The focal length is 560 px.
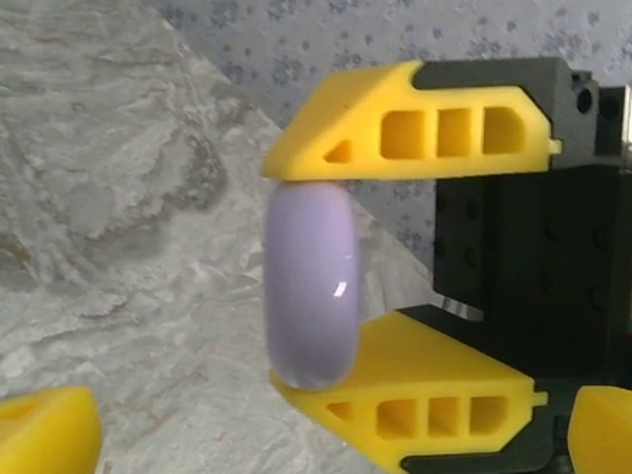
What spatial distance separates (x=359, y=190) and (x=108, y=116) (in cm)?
37.5

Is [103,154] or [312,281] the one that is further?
[103,154]

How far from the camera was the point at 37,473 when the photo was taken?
0.08m

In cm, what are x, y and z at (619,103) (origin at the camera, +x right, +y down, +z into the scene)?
(8.0, -3.5, 14.3)

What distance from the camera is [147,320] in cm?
43.9

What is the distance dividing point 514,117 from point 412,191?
25.96 inches

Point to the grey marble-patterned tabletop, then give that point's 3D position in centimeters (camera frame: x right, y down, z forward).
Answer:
[34, 121], at (-24.5, -10.1, 48.3)

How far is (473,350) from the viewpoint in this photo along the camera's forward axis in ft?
0.51

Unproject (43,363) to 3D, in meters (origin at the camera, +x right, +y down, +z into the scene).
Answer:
(-0.179, 0.083, 0.373)

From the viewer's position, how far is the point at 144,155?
1.779 feet

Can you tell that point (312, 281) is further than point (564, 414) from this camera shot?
No

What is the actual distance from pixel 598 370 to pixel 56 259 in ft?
1.26

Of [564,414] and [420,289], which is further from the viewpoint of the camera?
[420,289]

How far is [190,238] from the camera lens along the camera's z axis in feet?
1.70

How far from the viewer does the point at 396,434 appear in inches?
5.51

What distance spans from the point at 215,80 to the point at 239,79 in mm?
98

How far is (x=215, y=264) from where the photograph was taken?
51.8 centimetres

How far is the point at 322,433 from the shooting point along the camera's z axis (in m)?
0.48
